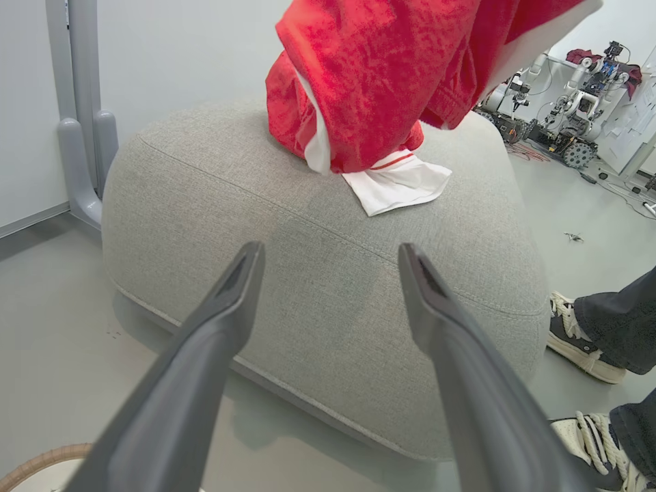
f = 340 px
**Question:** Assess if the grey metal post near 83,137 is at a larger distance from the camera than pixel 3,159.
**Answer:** Yes.

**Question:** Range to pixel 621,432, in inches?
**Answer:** 20.8in.

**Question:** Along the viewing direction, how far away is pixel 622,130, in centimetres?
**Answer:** 299.3cm.

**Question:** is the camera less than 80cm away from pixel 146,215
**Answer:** Yes.

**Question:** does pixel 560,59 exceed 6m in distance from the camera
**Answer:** No.

